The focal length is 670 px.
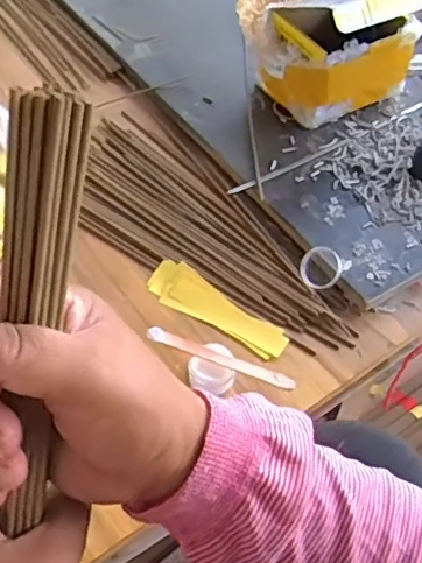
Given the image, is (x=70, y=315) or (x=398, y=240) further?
(x=398, y=240)

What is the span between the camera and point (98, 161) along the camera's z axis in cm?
68.2

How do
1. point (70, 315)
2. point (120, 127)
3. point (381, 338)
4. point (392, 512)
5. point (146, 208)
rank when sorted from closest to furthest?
point (70, 315)
point (392, 512)
point (381, 338)
point (146, 208)
point (120, 127)

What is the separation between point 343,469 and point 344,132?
1.605 ft

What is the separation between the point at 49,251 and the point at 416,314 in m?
0.436

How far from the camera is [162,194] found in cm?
66.1

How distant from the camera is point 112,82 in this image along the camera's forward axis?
0.767 m

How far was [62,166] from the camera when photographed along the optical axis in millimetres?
221

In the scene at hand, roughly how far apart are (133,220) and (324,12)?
0.896ft

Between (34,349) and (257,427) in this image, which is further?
(257,427)

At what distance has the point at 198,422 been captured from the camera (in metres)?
0.265

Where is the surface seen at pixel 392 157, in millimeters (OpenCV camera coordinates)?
(189, -129, 682)

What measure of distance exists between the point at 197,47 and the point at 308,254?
0.332 meters

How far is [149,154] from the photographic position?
69.6 centimetres

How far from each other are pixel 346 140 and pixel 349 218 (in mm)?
115

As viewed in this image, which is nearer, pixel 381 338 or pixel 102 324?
pixel 102 324

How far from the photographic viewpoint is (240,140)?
2.285 ft

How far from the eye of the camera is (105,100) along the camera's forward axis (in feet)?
2.484

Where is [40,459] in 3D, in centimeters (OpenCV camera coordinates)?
(-6.7, 7.0, 26.8)

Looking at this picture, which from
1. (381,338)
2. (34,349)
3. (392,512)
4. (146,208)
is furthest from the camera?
(146,208)

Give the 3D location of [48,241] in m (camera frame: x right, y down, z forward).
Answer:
(-0.054, -0.013, 0.228)

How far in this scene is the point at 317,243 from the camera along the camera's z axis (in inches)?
23.99

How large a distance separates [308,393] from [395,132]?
0.331 metres
